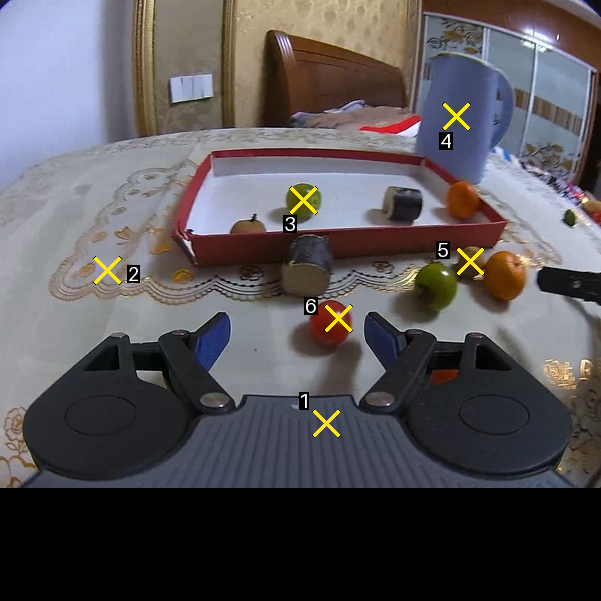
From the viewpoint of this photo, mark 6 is 0.156 meters away.
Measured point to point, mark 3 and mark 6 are 0.138 meters apart.
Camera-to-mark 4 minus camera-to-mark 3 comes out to 0.127 meters.
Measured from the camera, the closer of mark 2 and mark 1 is mark 1.
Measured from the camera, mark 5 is 0.212 meters away.
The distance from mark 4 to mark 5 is 0.322 meters.
